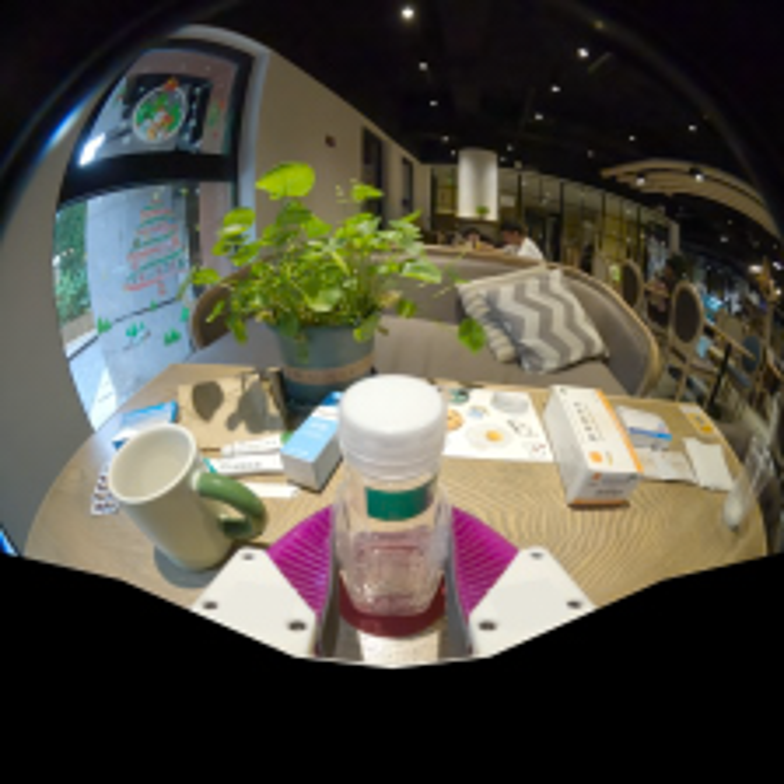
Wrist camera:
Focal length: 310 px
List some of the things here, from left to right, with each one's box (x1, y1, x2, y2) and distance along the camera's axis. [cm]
white mug: [108, 424, 266, 570], 19.1 cm
blue white box: [112, 402, 178, 448], 30.1 cm
brown paper bag: [178, 374, 287, 452], 34.7 cm
potted green plant: [182, 161, 458, 402], 28.1 cm
gray sofa: [189, 245, 662, 396], 110.1 cm
wooden chair: [189, 266, 248, 350], 100.4 cm
blue white box: [280, 392, 343, 490], 25.7 cm
gray zigzag cushion: [486, 270, 609, 371], 98.5 cm
white orange box: [542, 385, 640, 508], 23.3 cm
wooden chair: [620, 259, 648, 322], 194.8 cm

